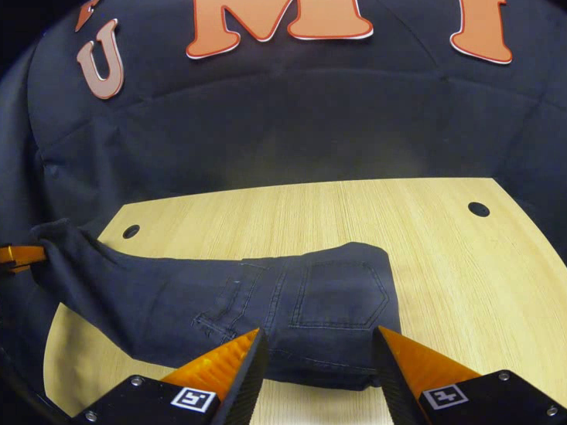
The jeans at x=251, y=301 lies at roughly 167 millimetres from the camera.
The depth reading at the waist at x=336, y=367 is 118 millimetres.
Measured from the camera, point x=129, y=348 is 158 millimetres away.
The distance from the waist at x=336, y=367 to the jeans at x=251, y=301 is 80 millimetres.
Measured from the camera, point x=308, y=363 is 124 millimetres away.
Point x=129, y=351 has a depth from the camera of 155 millimetres.
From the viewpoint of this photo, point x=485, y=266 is 157 millimetres away.
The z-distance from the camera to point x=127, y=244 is 309 millimetres.
